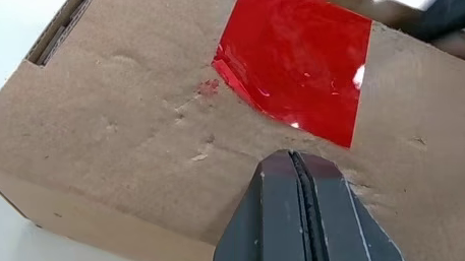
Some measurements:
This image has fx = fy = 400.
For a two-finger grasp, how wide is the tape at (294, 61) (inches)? 1.7 in
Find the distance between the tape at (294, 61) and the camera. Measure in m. 0.119 m.
